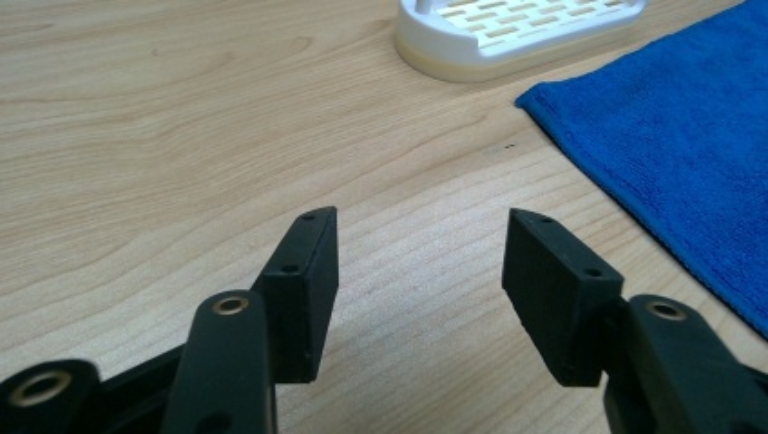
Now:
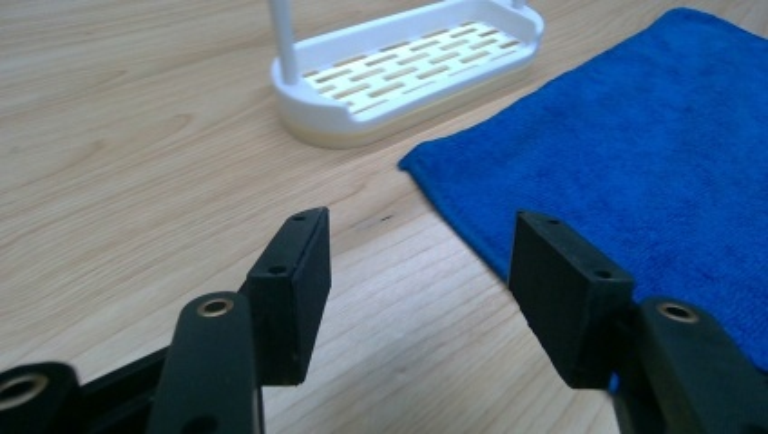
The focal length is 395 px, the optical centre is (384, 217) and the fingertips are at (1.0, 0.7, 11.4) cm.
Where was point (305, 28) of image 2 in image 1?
out of view
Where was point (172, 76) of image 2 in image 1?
[288, 2]
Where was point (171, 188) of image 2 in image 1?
[305, 100]
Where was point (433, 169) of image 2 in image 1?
[553, 106]
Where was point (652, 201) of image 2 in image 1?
[762, 156]
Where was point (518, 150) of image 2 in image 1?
[629, 100]
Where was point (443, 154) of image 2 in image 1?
[560, 95]
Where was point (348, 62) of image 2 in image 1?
[462, 4]
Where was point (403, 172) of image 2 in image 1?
[519, 109]
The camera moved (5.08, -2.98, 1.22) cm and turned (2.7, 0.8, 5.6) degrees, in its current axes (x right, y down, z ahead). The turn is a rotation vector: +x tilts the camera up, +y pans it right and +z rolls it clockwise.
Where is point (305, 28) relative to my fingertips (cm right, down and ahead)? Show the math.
Same point in image 1: out of view, so can't triangulate
Depth by eye ≈ 27.4 cm
Right of the camera ≈ -5.5 cm
Down from the camera ≈ -13.3 cm
Offset = (right, down, depth) − fingertips = (-5.5, -13.3, 27.4) − (1.0, 0.7, 11.4) = (-6.5, -14.0, 16.0) cm
Between the fingers? no
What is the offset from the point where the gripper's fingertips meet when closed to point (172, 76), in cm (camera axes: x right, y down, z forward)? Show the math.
Same point in image 1: (288, 2)
Lens distortion: small
With the camera's turn undone = (288, 2) rotated by (-2.7, -0.8, -5.6) degrees = (265, 35)
Disparity in x = 265 − 172 = 93 px
Pixels from centre = 265 − 384 = -119 px
Depth = (focal length × move right − pixels from centre × move ahead) / disparity = (395 × 5.08 − (-119) × 1.22) / 93 = (2006.6 − (-145.18)) / 93 = 2151.78 / 93 = 23.1 cm
Right of the camera ≈ -12.5 cm
Down from the camera ≈ -8.4 cm
Offset = (right, down, depth) − fingertips = (-12.5, -8.4, 23.1) − (1.0, 0.7, 11.4) = (-13.5, -9.1, 11.7) cm
Between the fingers? no
